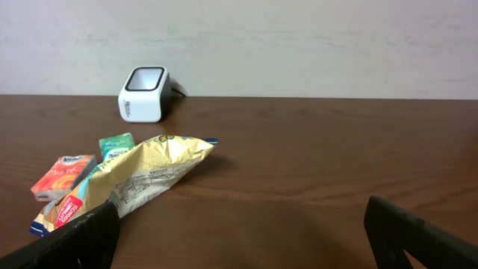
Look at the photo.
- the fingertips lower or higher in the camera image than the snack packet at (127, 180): Lower.
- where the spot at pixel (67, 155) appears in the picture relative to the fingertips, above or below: Above.
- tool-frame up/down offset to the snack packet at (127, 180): 94 mm down.
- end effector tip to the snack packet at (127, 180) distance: 225 mm.
